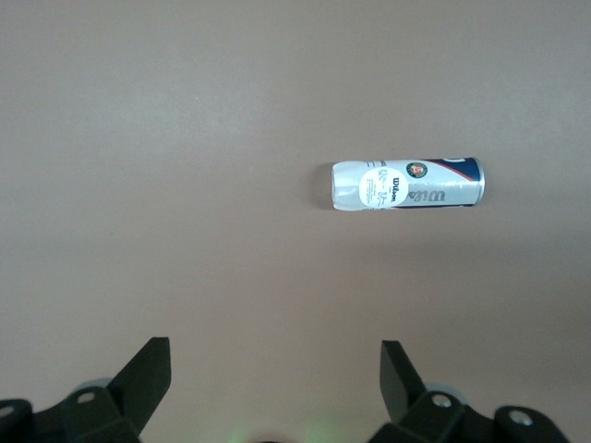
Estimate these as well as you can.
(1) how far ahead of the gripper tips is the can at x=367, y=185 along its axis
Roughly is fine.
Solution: ~14 inches
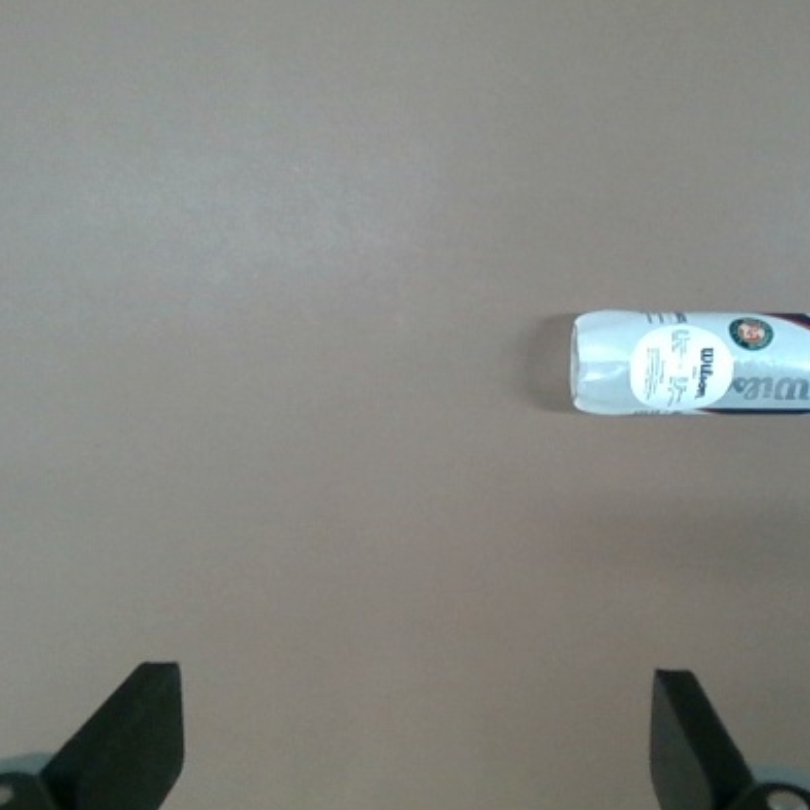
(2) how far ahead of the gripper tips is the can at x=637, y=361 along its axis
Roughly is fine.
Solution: ~15 inches
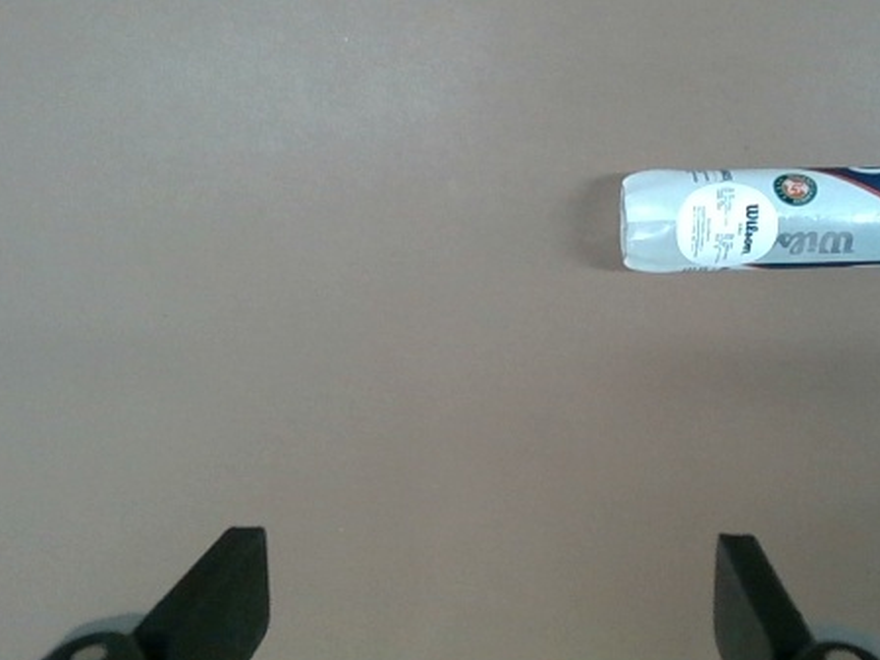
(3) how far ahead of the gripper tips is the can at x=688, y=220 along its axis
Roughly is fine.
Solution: ~15 inches
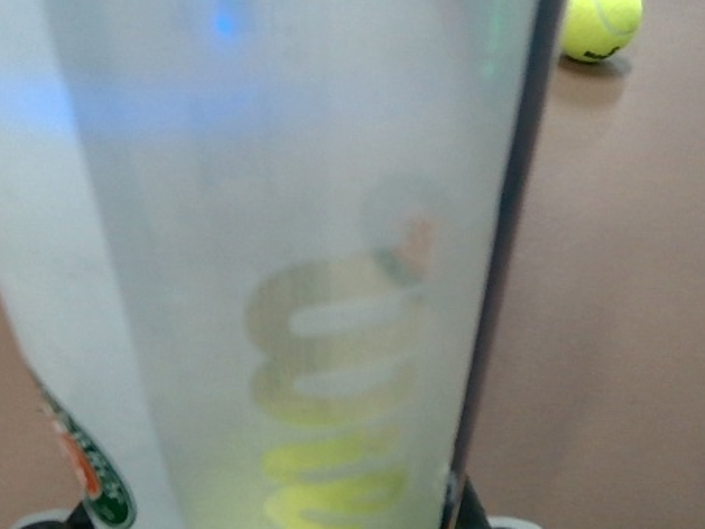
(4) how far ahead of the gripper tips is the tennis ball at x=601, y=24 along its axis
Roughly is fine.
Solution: ~13 inches
